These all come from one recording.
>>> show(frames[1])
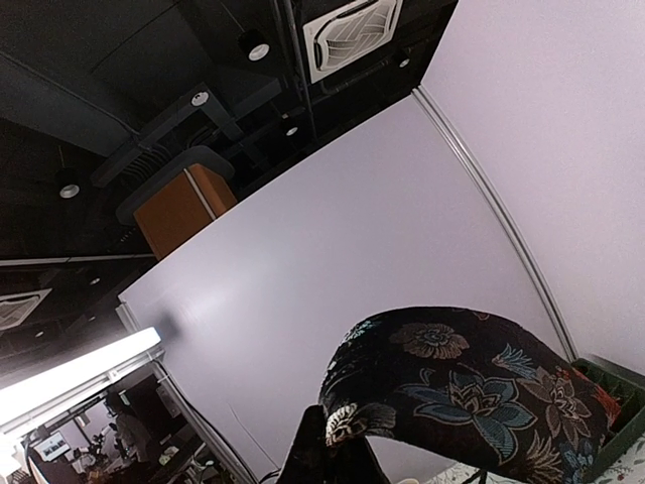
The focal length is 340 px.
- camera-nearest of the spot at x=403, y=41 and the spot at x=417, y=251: the spot at x=417, y=251
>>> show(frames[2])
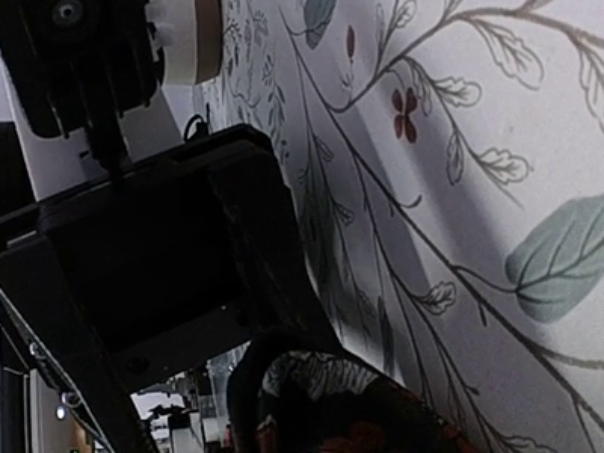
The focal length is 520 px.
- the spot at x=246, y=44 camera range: 26 centimeters
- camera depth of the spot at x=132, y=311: 15 centimeters
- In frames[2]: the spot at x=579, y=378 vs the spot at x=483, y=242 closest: the spot at x=579, y=378
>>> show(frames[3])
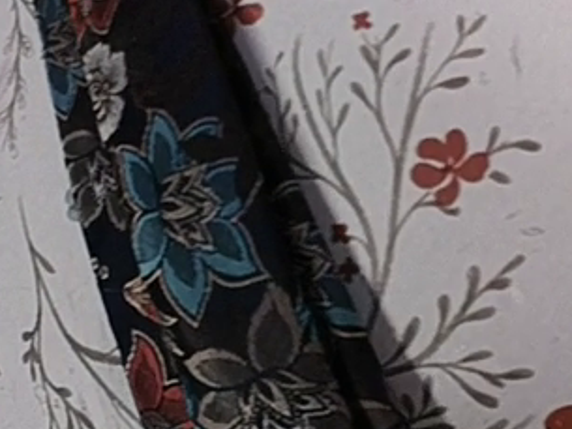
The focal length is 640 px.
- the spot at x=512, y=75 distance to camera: 10 centimeters
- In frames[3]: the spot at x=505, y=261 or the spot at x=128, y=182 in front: the spot at x=505, y=261
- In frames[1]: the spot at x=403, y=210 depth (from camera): 86 centimeters
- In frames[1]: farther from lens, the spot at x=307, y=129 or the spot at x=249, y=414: the spot at x=307, y=129
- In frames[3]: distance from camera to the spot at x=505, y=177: 10 centimeters
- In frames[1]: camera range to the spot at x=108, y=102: 212 centimeters
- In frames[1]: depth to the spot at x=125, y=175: 274 centimeters
